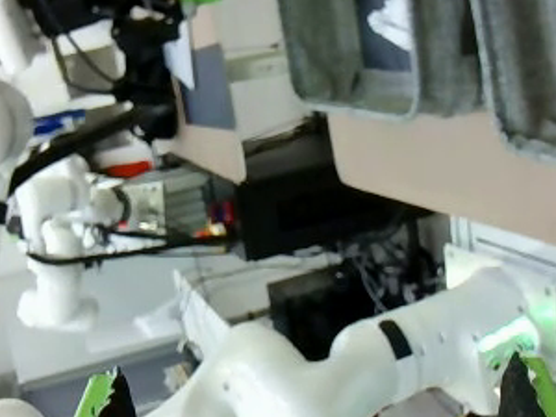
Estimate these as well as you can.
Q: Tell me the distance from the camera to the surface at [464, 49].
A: 57.8cm
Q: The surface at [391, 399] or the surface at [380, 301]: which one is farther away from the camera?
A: the surface at [380, 301]
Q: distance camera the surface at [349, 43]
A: 81.7cm
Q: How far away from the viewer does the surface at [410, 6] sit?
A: 54.5cm
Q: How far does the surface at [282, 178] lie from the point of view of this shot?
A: 189.9cm
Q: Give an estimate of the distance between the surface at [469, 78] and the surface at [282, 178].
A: 132.4cm
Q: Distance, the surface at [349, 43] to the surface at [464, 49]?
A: 25.9cm
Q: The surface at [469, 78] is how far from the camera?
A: 58.6cm
